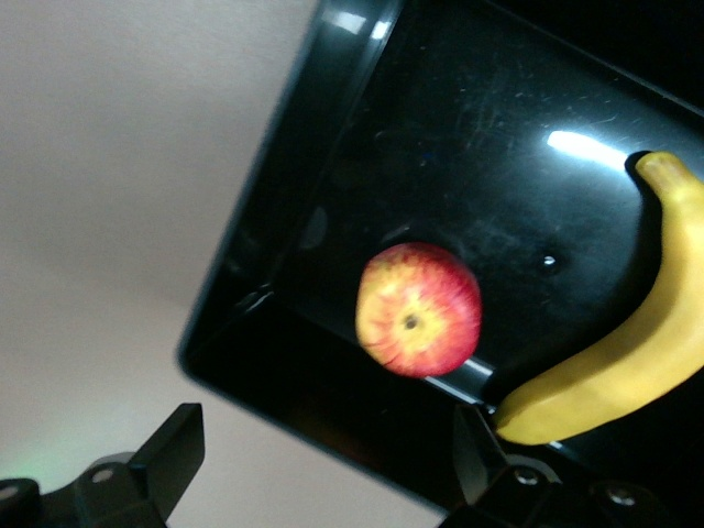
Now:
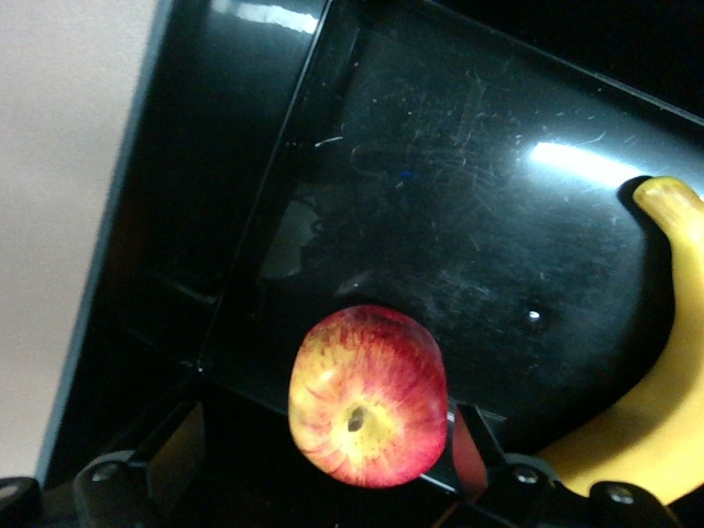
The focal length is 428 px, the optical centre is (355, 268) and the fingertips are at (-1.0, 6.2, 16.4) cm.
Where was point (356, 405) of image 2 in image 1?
[412, 309]
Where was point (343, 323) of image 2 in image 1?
[403, 251]
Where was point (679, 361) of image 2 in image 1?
[659, 298]
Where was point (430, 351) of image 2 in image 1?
[469, 275]
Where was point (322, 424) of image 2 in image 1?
[386, 322]
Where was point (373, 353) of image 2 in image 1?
[428, 270]
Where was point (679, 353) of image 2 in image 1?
[660, 292]
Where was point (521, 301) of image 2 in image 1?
[539, 248]
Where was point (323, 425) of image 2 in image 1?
[387, 323]
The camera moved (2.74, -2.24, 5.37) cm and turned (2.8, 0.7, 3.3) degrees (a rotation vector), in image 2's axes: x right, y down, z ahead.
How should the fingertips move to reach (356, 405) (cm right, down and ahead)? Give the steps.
Match in image 1: (412, 309)
Lens distortion: small
Corrected for the turn = (412, 309) rotated by (-2.8, -0.7, -3.3) degrees = (410, 327)
Disparity in y = 327 − 405 = -78 px
Pixels from centre = 327 − 268 = 59 px
Depth = (focal length × move down − pixels from centre × move ahead) ÷ disparity = (428 × (-2.24) − 59 × 5.37) ÷ (-78) = (-958.72 − 316.83) ÷ (-78) = -1275.55 ÷ (-78) = 16.4 cm
Right of the camera = (x − centre x) × depth ÷ focal length = (356 − 355) × 16.4 ÷ 428 = 0.0 cm
Down from the camera = (y − centre y) × depth ÷ focal length = (405 − 268) × 16.4 ÷ 428 = 5.2 cm
From the fingertips = (right, down, depth) − fingertips = (0.0, 5.2, 16.4) − (-1.0, 6.2, 16.4) = (1.0, -1.0, 0.0) cm
Is that point where the fingertips would close? yes
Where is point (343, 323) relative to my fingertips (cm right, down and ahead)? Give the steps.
Match in image 1: (403, 251)
Lens distortion: small
Corrected for the turn = (403, 251) rotated by (-2.8, -0.7, -3.3) degrees = (397, 269)
Disparity in x = 397 − 343 = 54 px
Pixels from centre = 397 − 355 = 42 px
Depth = (focal length × move right − pixels from centre × move ahead) ÷ disparity = (428 × 2.74 − 42 × 5.37) ÷ 54 = (1172.72 − 225.54) ÷ 54 = 947.18 ÷ 54 = 17.5 cm
Right of the camera = (x − centre x) × depth ÷ focal length = (343 − 355) × 17.5 ÷ 428 = -0.5 cm
Down from the camera = (y − centre y) × depth ÷ focal length = (323 − 268) × 17.5 ÷ 428 = 2.2 cm
From the fingertips = (right, down, depth) − fingertips = (-0.5, 2.2, 17.5) − (-1.0, 6.2, 16.4) = (0.5, -4.0, 1.1) cm
Is that point where the fingertips would close? no
